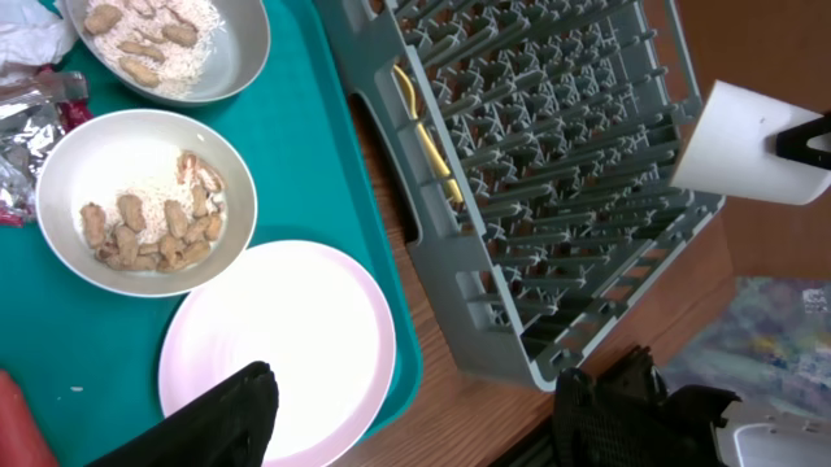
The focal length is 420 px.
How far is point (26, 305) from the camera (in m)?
0.262
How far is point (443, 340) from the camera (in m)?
0.444
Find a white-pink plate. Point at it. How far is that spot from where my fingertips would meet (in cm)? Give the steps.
Where the fingertips would meet: pixel (412, 383), depth ≈ 9.5 cm
White-pink plate: pixel (290, 311), depth ≈ 35.0 cm
Ahead = object depth - fingertip depth = 35.0 - 9.5 = 25.5 cm
Right of the fingertips ≈ -10.4 cm
Down from the fingertips ≈ 3.1 cm
Distance = sqrt(ahead^2 + right^2 + down^2) = sqrt(25.5^2 + (-10.4)^2 + 3.1^2) = 27.7 cm
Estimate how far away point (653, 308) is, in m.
0.667
